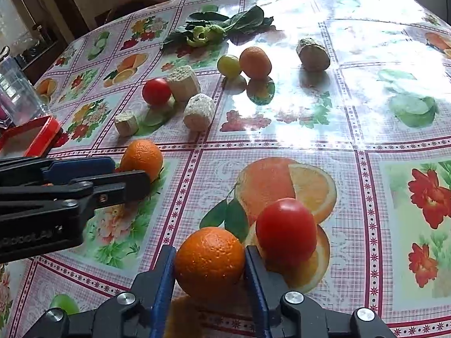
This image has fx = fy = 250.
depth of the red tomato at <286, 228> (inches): 4
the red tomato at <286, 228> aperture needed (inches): 1
